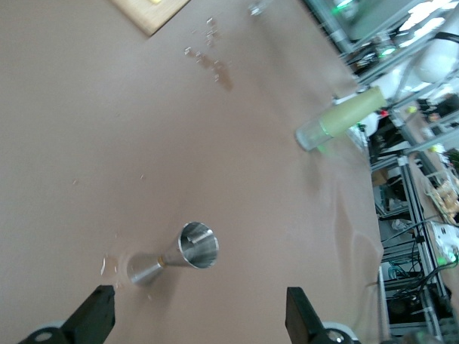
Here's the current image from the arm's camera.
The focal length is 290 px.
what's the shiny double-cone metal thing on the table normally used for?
it's normally used for measuring out liquids when mixing drinks.
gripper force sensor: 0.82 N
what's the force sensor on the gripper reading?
0.82 N
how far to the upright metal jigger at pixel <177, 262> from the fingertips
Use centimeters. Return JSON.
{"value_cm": 13.6}
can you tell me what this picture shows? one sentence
a robot gripper's two black fingers reach over a pinkish-tan table with a metal jigger, a pale green and clear cylindrical container and some small spills on it, with metal racks and cables off to the side.
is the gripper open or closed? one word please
open
